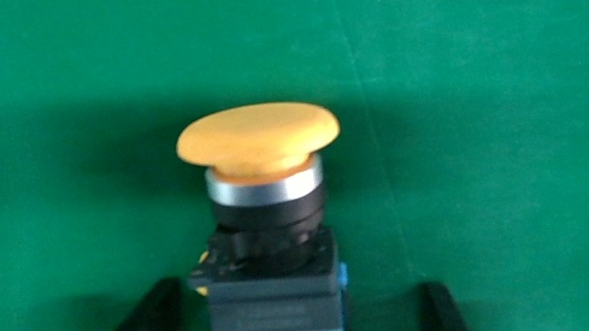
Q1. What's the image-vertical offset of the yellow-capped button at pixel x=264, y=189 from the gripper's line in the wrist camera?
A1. Up: 2.0 inches.

